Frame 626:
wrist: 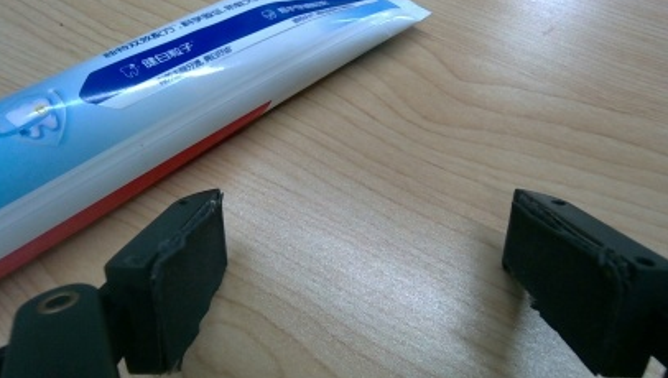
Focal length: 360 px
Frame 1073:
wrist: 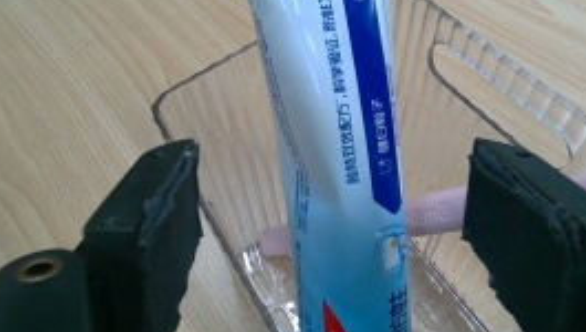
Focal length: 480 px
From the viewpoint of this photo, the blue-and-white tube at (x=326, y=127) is 13.0 cm away.
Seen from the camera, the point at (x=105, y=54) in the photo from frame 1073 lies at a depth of 32.2 cm.
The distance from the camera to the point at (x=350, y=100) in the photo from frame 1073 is 12.8 cm.
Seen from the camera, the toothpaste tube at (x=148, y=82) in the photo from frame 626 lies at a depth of 9.8 cm.
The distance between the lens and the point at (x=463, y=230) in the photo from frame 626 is 10.9 cm.
